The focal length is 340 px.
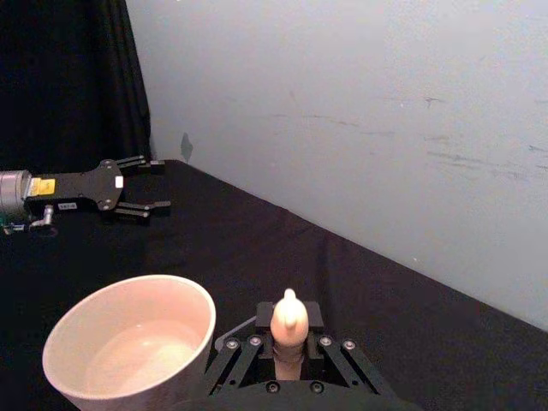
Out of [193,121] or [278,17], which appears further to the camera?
[193,121]

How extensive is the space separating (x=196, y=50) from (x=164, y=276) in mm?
544

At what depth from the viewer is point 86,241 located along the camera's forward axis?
1.757 ft

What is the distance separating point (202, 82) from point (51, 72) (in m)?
0.439

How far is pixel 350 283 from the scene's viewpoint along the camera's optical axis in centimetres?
42.5

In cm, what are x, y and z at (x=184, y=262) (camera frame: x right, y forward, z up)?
(-12.3, 47.6, -8.0)

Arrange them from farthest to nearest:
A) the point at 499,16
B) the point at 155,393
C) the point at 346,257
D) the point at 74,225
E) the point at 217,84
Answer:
the point at 217,84 > the point at 74,225 > the point at 346,257 > the point at 499,16 > the point at 155,393

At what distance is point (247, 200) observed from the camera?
658 millimetres

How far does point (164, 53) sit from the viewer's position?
2.640 feet

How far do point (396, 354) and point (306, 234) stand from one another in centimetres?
24.2

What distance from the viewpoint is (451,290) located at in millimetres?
405

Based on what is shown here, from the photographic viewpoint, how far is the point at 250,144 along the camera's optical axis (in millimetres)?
657

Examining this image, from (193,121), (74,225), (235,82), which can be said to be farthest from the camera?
(193,121)

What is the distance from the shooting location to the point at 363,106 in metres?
0.445

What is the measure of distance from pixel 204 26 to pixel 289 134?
11.65 inches

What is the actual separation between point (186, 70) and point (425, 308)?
0.672 m

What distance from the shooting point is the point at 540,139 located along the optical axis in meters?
0.313

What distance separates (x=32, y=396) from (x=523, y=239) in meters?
0.496

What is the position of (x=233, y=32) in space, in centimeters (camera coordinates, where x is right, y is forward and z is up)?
(-6.9, 59.8, 30.8)

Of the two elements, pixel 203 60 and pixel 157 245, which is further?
pixel 203 60

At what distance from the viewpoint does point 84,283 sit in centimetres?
43.5

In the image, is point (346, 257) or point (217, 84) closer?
point (346, 257)

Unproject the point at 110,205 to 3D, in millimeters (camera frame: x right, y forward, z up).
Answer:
(-177, 369, 1)
